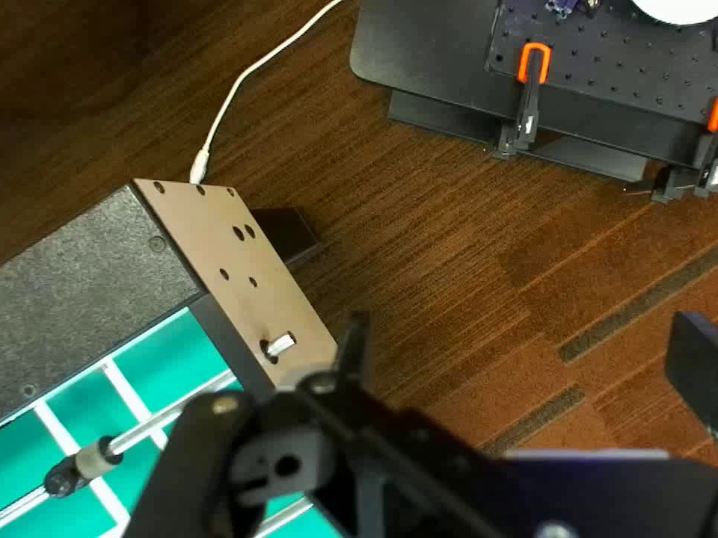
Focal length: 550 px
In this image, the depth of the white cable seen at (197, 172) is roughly 51.3 in.
